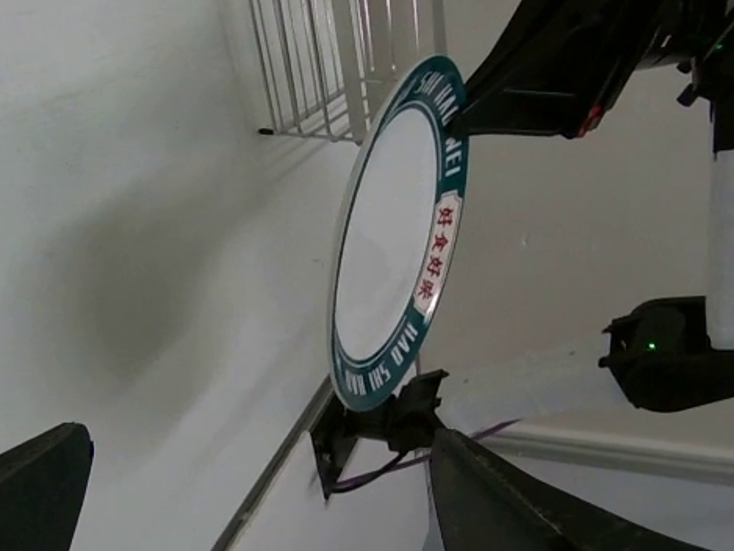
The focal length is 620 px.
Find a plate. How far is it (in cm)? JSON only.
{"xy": [404, 202], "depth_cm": 34.2}
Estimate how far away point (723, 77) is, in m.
0.364
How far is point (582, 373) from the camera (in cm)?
57.7
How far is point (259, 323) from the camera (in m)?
0.597
